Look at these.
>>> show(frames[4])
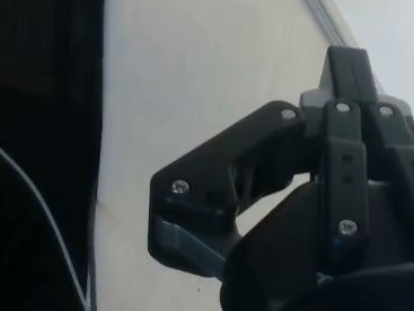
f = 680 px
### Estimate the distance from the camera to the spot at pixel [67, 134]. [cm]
164 centimetres

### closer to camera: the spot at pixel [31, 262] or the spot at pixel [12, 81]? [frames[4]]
The spot at pixel [31, 262]

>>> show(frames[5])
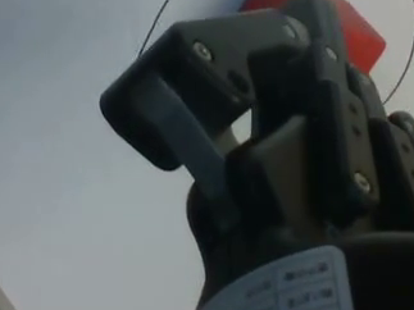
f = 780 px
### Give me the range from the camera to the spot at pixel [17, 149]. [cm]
41 centimetres

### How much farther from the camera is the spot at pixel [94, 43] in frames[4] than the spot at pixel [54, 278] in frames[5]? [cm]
102 centimetres

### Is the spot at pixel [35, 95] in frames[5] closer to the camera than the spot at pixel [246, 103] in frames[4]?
Yes

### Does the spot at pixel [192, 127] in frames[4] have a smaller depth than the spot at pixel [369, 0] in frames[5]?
No

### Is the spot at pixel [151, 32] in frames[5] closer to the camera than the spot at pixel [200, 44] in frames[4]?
Yes

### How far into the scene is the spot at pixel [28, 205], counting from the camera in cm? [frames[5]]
43 centimetres

